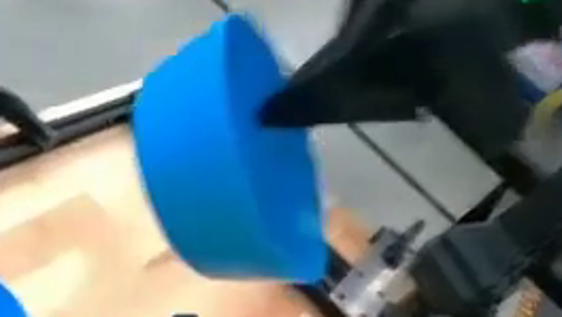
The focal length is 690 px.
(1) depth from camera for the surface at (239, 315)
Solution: 24.6 inches
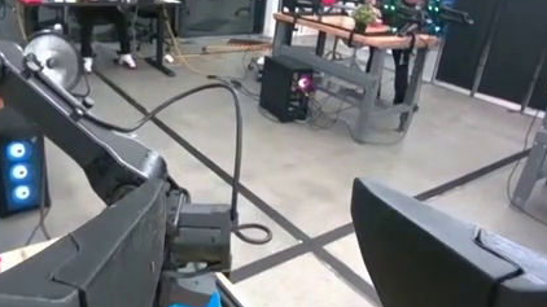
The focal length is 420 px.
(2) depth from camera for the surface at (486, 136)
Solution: 166.5 inches
